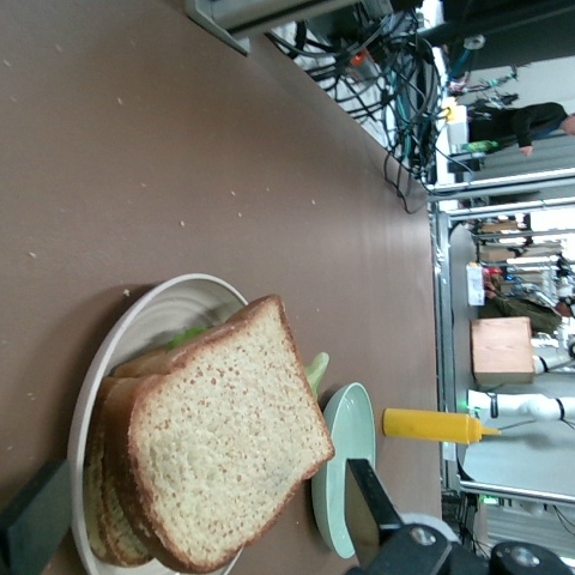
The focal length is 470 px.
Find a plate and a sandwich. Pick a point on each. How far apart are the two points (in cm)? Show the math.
Plate: at (138, 330), depth ≈ 25.8 cm
Sandwich: at (223, 457), depth ≈ 23.9 cm
Gap across the image ≈ 8.0 cm
Depth gap = 25.8 - 23.9 = 1.9 cm
Total distance = √(gap across the image² + depth gap²) = √(8.0² + 1.9²) = 8.2 cm
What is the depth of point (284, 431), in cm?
28.0
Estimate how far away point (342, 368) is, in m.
0.617
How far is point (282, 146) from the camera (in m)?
0.472
